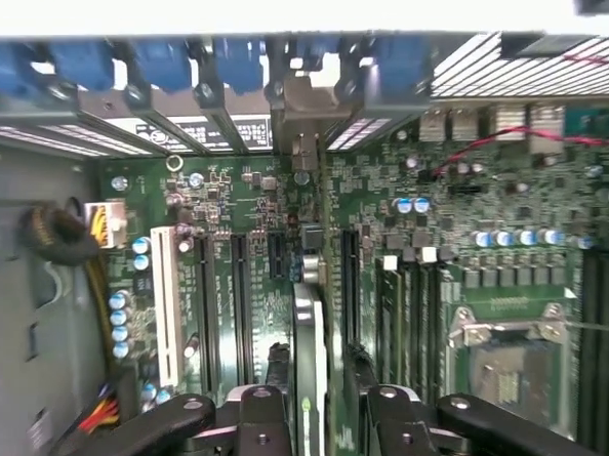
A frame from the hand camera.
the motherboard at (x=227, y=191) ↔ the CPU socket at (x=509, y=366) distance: 19.5 cm
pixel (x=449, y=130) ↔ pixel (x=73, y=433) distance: 23.4 cm
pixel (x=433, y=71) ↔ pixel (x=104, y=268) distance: 18.9 cm
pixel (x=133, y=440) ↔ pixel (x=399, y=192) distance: 18.5 cm
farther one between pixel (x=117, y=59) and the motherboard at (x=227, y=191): The motherboard at (x=227, y=191)
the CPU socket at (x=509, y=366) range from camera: 24.0 cm
